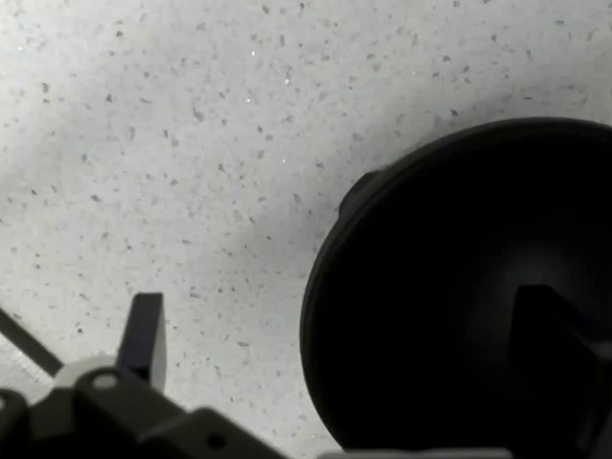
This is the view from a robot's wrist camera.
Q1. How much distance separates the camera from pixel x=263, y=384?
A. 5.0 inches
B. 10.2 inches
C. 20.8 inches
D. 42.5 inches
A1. B

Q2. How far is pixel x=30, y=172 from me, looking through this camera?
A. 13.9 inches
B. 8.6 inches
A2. B

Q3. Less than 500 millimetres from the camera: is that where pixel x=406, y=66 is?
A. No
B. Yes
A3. B

